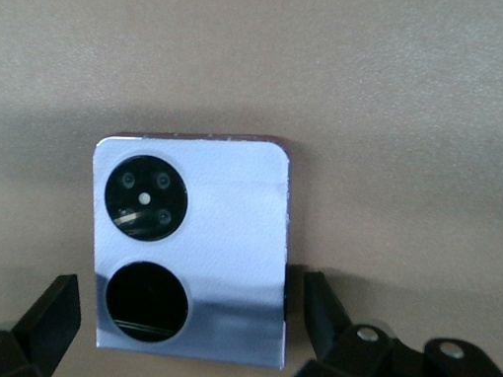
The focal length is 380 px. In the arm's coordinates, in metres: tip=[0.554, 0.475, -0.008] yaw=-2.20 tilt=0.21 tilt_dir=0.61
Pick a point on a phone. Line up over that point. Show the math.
Phone: at (191, 208)
Going straight down, the gripper lands at: (192, 280)
Offset right in the image ≈ 0.007 m
Offset up in the image ≈ 0.037 m
Image right, in the arm's axes = (cos(yaw), sin(yaw)) = (cos(-2.20), sin(-2.20)) = (-0.589, -0.808)
Image up, in the arm's axes = (-sin(yaw), cos(yaw)) = (0.808, -0.589)
Move = offset right × image right + offset up × image up = 0.007 × (-0.589, -0.808) + 0.037 × (0.808, -0.589) = (0.026, -0.027) m
New position = tip + move = (0.554, 0.475) + (0.026, -0.027) = (0.580, 0.448) m
Length of the move = √(0.026² + (-0.027)²) = 0.037 m
Lined up before moving (within 0.02 m)? 0.037 ≥ 0.02, so no
